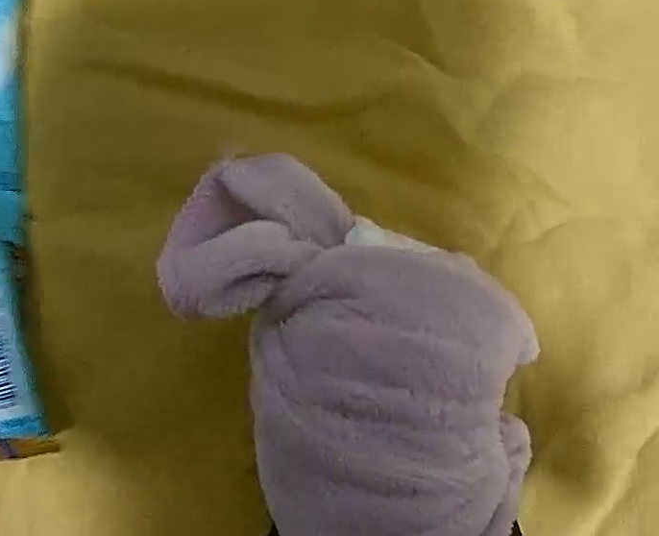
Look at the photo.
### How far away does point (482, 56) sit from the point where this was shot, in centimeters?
10.2 cm

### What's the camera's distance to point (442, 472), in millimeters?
69 mm

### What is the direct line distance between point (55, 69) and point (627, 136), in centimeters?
11.8 cm

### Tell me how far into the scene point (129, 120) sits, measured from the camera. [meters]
0.115 m

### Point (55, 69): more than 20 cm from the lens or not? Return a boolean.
False

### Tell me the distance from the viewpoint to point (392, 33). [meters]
0.105 m

